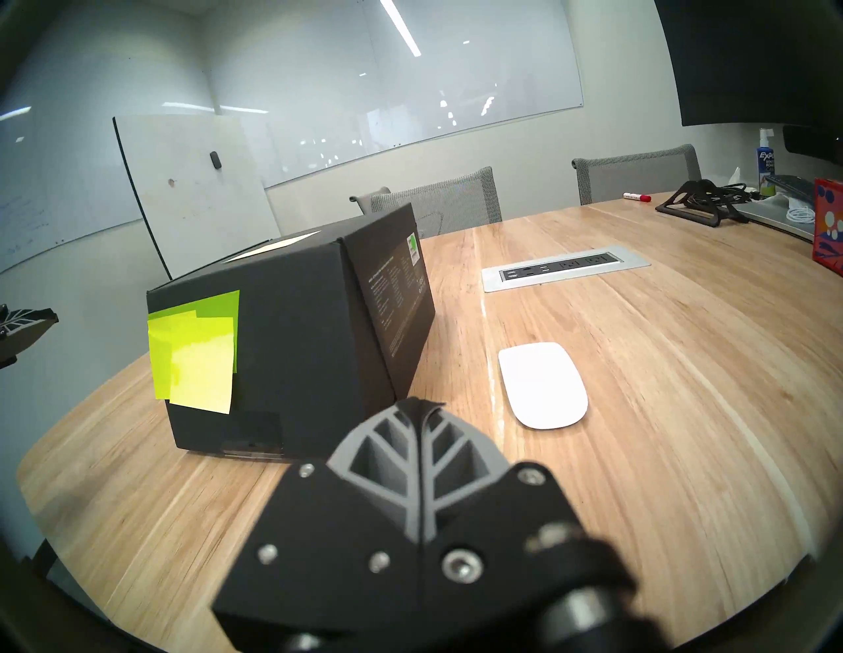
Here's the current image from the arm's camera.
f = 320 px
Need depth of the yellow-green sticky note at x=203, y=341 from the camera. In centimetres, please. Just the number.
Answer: 24.9
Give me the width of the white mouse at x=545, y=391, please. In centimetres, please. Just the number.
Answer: 6.0
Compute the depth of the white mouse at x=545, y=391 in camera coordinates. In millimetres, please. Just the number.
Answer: 238
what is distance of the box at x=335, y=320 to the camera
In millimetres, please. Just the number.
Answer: 217
